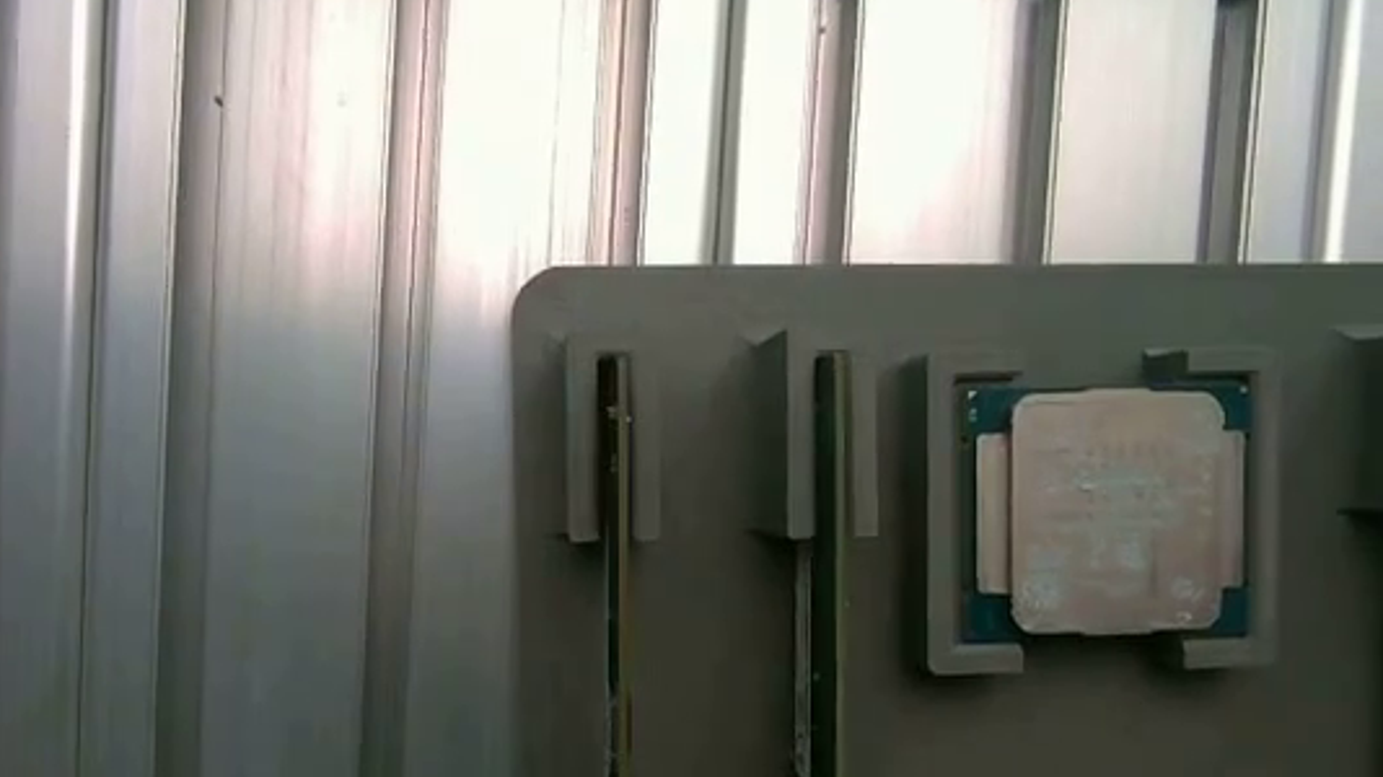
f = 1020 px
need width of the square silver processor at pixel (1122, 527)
About 4.8 centimeters across.
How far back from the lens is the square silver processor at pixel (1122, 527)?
The camera is 17.9 centimeters from the square silver processor at pixel (1122, 527).
